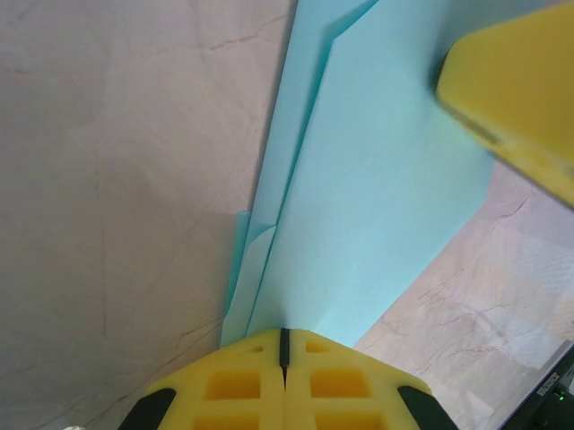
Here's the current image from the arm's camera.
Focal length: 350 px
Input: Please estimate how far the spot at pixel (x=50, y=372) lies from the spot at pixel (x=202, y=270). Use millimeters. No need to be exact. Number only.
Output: 31
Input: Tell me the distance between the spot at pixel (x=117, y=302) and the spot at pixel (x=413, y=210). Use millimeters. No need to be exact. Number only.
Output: 87
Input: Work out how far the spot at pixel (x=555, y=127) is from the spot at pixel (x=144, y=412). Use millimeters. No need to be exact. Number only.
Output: 90
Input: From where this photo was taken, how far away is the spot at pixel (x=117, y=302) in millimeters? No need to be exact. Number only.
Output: 64
